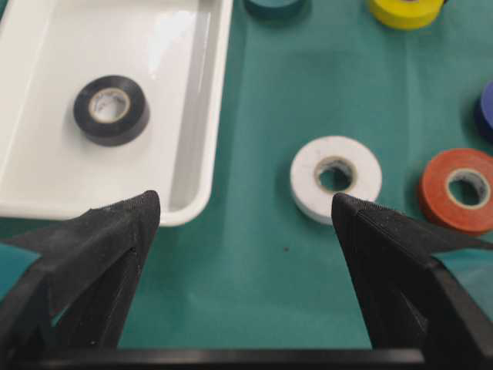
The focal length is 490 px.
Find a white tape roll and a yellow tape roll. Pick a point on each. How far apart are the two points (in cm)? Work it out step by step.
White tape roll: pixel (329, 152), depth ≈ 43.1 cm
Yellow tape roll: pixel (401, 15), depth ≈ 48.9 cm
Gap across the image ≈ 16.3 cm
Depth gap = 48.9 - 43.1 = 5.8 cm
Total distance = sqrt(gap across the image^2 + depth gap^2) = sqrt(16.3^2 + 5.8^2) = 17.3 cm
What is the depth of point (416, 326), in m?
0.125
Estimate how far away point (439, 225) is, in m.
0.412
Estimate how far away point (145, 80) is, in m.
0.488
